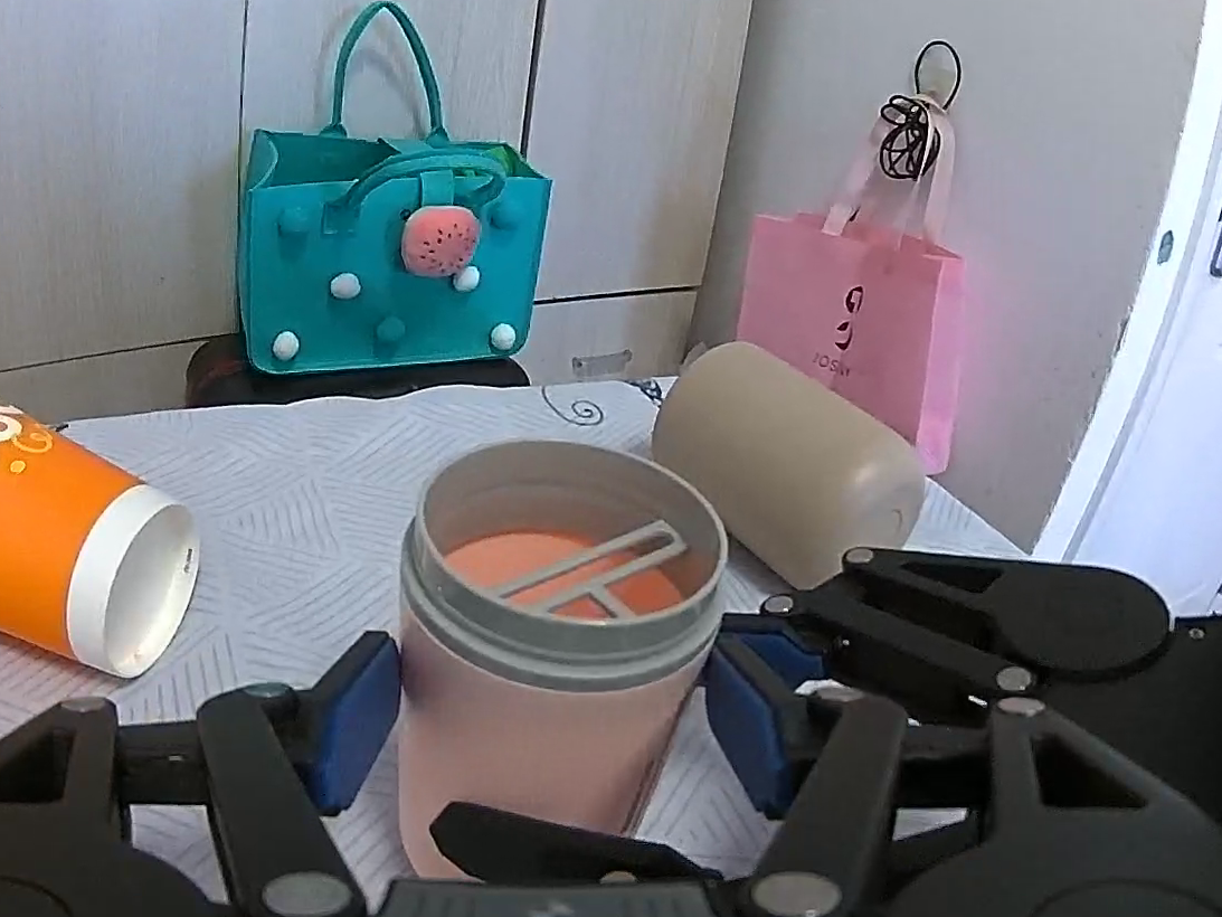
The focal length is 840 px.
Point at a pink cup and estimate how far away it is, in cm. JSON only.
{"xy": [557, 568], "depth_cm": 15.3}
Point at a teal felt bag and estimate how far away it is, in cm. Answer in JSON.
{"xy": [333, 281], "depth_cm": 75.2}
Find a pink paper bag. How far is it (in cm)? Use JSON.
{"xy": [855, 301], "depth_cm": 94.5}
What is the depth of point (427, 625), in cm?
13.8
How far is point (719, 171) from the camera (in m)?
1.190
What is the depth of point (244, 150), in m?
0.819
